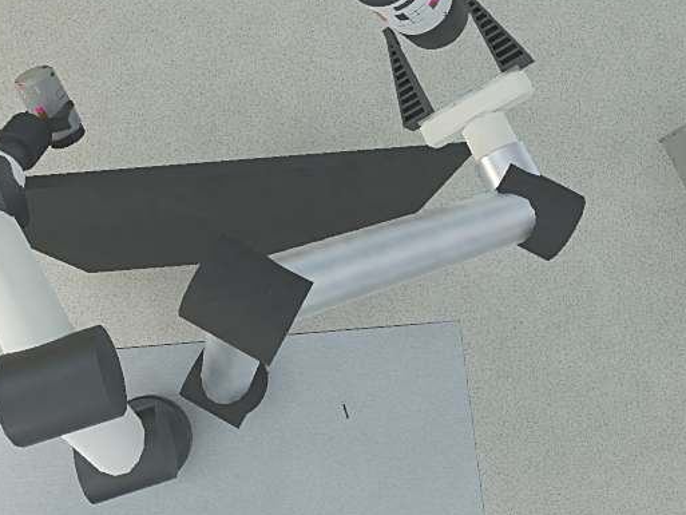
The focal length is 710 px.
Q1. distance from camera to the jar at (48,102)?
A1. 99.7 cm

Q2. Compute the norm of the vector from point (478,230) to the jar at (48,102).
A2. 65.7 cm

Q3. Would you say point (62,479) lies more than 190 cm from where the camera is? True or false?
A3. False

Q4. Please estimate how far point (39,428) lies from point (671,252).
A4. 176.8 cm

